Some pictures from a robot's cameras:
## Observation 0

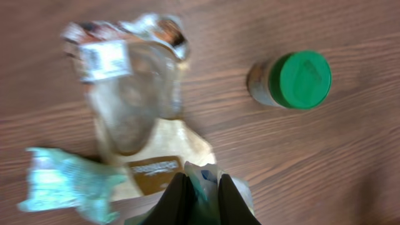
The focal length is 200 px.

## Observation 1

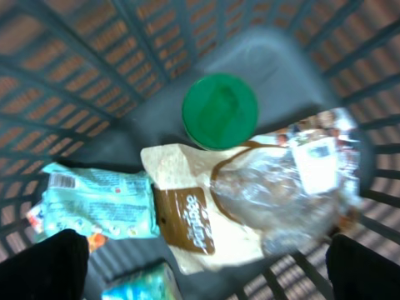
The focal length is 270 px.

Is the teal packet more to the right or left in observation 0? Left
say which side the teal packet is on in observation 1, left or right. Left
